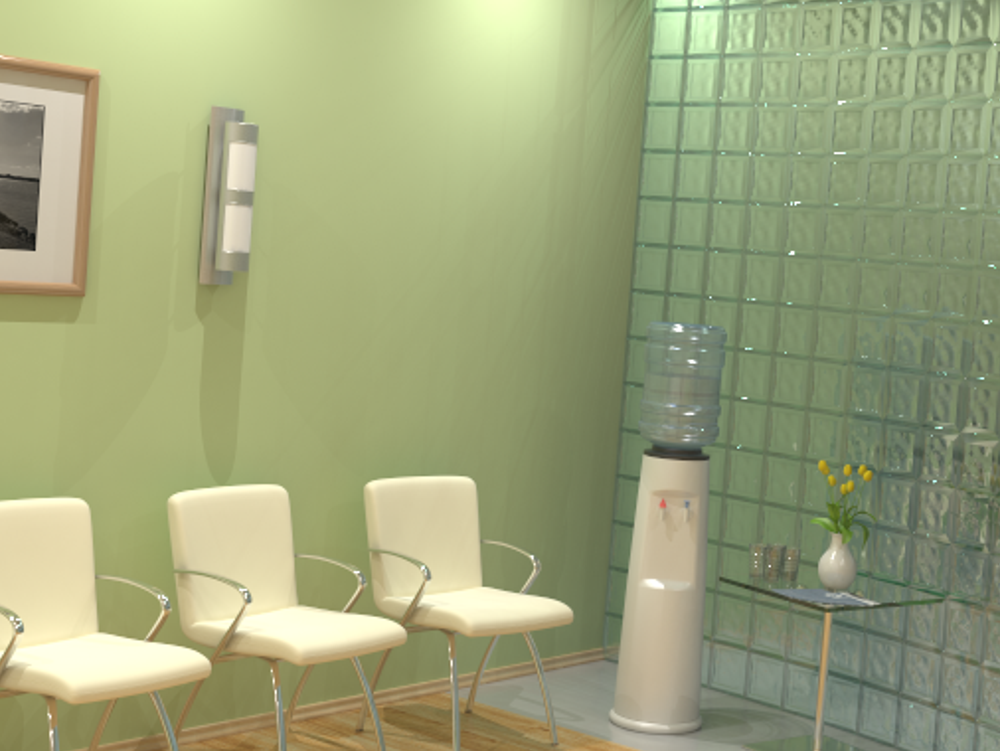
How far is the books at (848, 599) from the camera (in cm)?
609.3
